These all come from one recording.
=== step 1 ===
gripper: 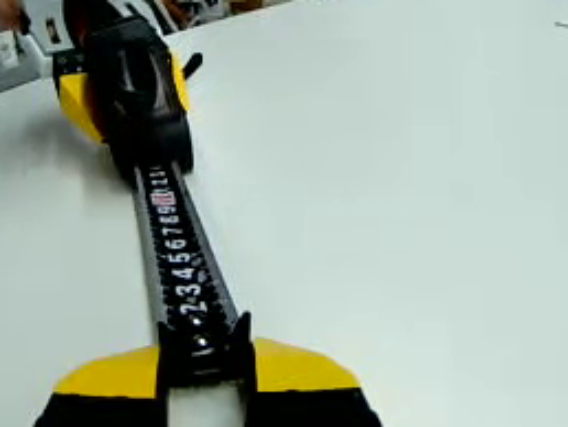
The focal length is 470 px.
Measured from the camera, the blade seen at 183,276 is 0.152 m away.
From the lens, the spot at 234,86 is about 0.359 m away.
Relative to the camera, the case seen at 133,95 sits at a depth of 0.222 m.
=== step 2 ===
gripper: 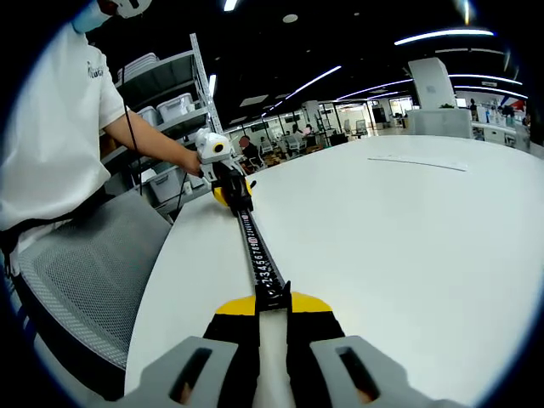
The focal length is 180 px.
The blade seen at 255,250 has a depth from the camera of 0.183 m.
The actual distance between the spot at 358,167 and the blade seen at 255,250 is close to 0.353 m.
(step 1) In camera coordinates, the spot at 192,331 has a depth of 0.128 m.
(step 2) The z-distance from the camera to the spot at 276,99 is 5.268 m.
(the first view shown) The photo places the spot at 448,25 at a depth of 0.413 m.
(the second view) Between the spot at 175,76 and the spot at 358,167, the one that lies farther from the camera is the spot at 175,76.
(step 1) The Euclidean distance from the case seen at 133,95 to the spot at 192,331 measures 0.142 m.
